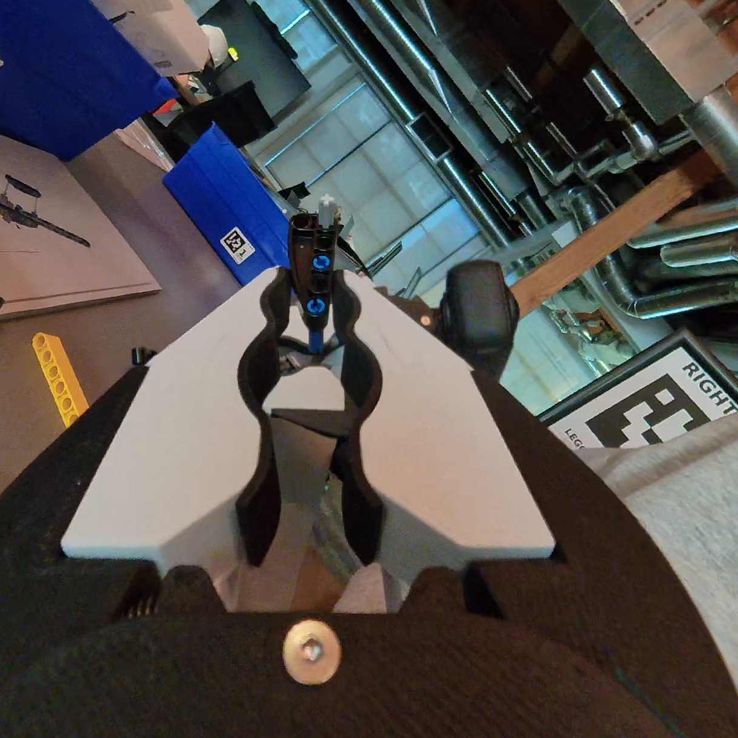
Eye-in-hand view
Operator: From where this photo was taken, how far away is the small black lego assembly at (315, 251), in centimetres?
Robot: I'd say 14.2 centimetres.
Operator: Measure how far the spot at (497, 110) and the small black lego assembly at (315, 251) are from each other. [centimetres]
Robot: About 503.8 centimetres apart.
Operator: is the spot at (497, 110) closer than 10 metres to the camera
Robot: Yep.
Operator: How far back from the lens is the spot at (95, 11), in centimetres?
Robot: Roughly 22.9 centimetres.
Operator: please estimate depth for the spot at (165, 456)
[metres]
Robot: That's 0.075 metres.
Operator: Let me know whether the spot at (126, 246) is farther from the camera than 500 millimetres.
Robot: Nope.
